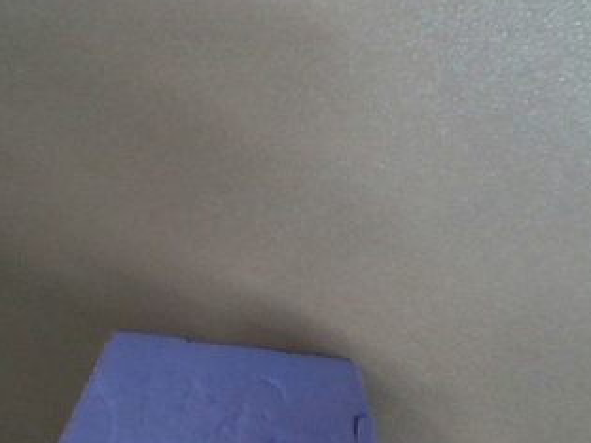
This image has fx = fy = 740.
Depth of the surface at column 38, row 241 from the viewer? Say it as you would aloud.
sixteen centimetres
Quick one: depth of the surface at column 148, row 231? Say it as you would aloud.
sixteen centimetres
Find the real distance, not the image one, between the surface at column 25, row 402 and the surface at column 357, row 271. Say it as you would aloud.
nine centimetres
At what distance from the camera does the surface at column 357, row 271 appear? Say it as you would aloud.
seventeen centimetres
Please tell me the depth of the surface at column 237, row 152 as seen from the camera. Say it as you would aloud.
sixteen centimetres
